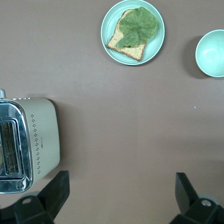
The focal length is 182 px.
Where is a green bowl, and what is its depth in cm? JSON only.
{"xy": [218, 52], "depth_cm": 56.0}
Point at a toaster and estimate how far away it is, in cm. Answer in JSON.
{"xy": [23, 144], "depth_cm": 46.5}
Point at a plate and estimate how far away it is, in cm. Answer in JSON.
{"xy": [157, 43], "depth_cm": 56.6}
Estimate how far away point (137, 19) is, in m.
0.55
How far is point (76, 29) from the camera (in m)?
0.59
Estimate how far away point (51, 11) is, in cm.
59.0
